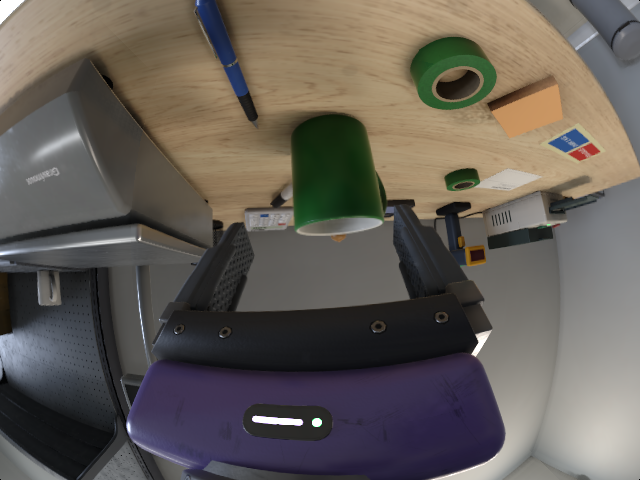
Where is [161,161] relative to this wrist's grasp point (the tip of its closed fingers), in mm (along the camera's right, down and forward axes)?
(-146, -67, 27)

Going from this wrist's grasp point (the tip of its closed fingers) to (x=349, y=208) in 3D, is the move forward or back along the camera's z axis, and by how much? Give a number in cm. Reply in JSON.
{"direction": "forward", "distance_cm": 2.0}

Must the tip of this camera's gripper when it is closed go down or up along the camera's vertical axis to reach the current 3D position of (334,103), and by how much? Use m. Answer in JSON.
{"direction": "up", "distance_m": 0.107}

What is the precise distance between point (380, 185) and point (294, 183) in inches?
4.14

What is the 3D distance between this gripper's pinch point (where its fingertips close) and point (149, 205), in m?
0.141

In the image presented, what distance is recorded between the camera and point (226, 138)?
0.680ft

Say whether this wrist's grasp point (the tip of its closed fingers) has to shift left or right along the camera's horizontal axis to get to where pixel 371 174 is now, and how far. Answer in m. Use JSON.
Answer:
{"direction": "right", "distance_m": 0.043}

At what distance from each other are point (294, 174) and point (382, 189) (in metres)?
0.107

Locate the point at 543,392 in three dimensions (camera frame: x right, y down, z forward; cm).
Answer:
(133.3, 90.9, 77.2)

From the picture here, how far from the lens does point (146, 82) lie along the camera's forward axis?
11.0cm

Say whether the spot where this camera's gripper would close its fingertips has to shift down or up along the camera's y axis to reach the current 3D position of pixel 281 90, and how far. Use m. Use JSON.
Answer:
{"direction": "up", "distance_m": 0.106}

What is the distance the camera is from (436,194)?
462 mm

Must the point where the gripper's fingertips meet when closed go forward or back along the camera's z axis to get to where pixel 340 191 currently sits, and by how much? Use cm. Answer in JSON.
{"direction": "forward", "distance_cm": 2.1}

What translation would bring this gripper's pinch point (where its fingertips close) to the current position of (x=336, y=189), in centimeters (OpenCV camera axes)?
(1.3, -3.2, 2.2)

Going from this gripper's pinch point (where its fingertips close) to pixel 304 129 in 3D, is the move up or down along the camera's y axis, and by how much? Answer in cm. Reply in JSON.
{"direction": "up", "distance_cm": 9.0}

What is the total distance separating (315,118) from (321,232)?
11.1 cm

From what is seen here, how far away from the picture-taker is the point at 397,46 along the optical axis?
113 millimetres

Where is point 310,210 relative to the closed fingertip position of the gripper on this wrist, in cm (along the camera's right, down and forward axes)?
(-0.7, -1.7, 2.7)

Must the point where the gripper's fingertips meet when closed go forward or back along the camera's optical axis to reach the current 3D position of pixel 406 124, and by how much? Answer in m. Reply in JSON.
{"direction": "forward", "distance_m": 0.056}

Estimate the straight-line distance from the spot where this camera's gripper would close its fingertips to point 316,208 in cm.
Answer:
3.1
